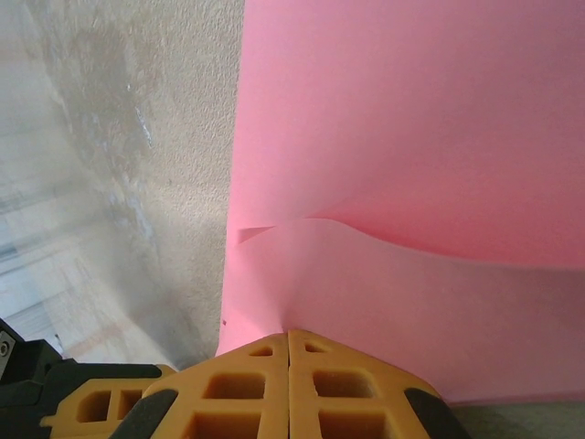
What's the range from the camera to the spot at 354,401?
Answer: 60 millimeters
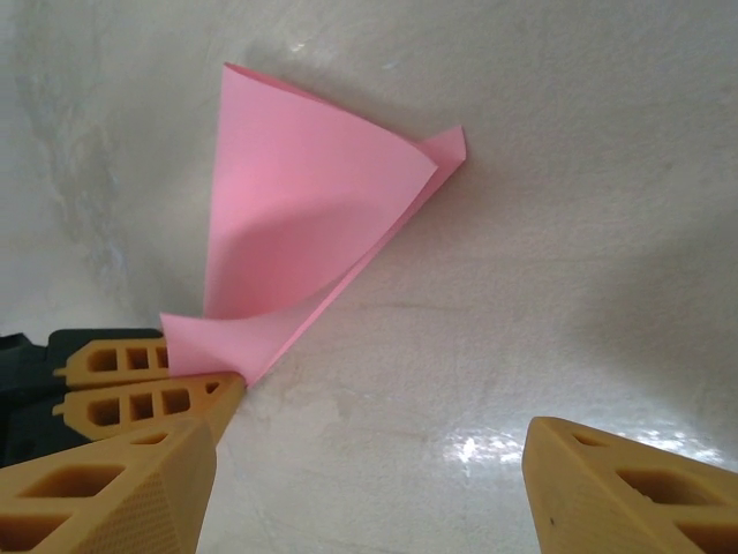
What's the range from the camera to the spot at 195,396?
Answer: 173 millimeters
